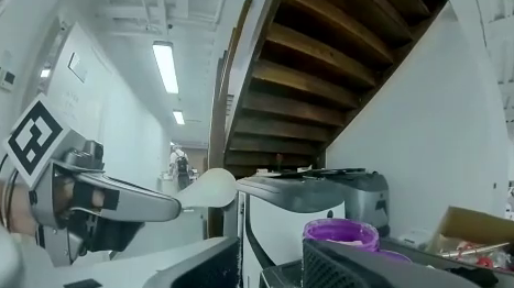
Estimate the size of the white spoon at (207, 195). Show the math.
Physical size ≈ 6.2 cm
Edge pixels: (192, 207), (233, 176)
Size in pixels = √((233 - 192)² + (207 - 176)²) = 51 px
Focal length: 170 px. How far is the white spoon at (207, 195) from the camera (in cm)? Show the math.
Distance = focal length · physical size / size in pixels = 170 · 6.2 / 51 = 20.7 cm
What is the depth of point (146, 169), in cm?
295.1
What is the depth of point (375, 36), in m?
1.048
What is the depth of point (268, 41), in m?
0.924
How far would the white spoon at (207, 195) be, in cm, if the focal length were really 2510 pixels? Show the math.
Distance = focal length · physical size / size in pixels = 2510 · 6.2 / 51 = 305.1 cm
